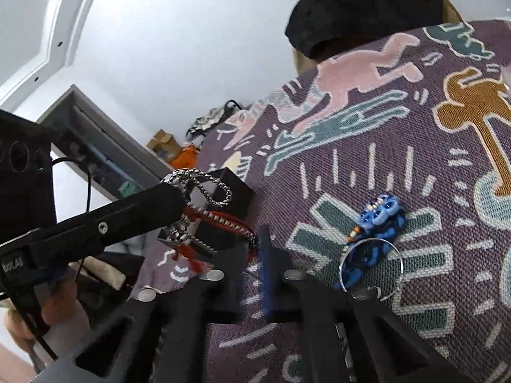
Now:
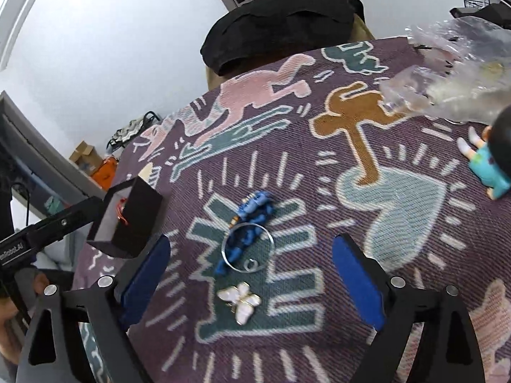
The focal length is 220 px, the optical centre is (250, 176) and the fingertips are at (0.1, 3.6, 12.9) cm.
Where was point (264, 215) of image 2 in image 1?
[394, 228]
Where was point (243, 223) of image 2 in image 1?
[369, 238]
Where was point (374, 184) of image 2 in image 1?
out of view
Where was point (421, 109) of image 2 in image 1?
out of view
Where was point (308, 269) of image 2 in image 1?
[440, 302]
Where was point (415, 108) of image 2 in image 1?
out of view
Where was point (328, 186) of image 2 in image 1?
[465, 194]
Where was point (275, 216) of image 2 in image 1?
[406, 231]
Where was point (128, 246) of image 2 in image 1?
[213, 247]
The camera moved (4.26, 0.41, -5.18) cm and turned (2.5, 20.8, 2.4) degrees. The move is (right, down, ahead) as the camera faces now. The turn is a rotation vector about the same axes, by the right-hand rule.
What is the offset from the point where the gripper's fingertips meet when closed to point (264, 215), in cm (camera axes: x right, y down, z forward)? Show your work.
Match in image 1: (394, 228)
Lens distortion: too large to triangulate
Estimated depth ≈ 22.1 cm
Right of the camera = (x − centre x) × depth ÷ focal length = (264 − 250) × 22.1 ÷ 220 = 1.4 cm
Down from the camera = (y − centre y) × depth ÷ focal length = (215 − 176) × 22.1 ÷ 220 = 3.9 cm
From the fingertips = (right, down, depth) − fingertips = (1.4, 3.9, 22.1) − (0.1, 3.6, 12.9) = (1.3, 0.3, 9.2) cm
If I closed now, would that point be between the fingertips? no
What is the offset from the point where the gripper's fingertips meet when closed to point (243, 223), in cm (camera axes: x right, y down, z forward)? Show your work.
Match in image 1: (369, 238)
Lens distortion: too large to triangulate
Estimated depth ≈ 22.3 cm
Right of the camera = (x − centre x) × depth ÷ focal length = (243 − 250) × 22.3 ÷ 220 = -0.7 cm
Down from the camera = (y − centre y) × depth ÷ focal length = (223 − 176) × 22.3 ÷ 220 = 4.8 cm
From the fingertips = (right, down, depth) − fingertips = (-0.7, 4.8, 22.3) − (0.1, 3.6, 12.9) = (-0.8, 1.2, 9.4) cm
If I closed now, would that point be between the fingertips? no
